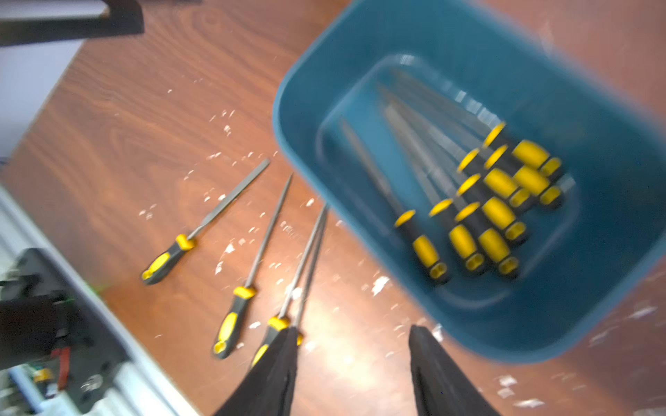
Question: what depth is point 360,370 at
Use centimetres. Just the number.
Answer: 20.1

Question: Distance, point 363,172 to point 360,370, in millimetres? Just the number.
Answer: 166

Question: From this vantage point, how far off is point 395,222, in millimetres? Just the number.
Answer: 213

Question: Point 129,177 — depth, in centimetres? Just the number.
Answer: 29.5

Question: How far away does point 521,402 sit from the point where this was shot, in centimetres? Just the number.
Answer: 17.4

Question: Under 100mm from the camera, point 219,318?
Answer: No.

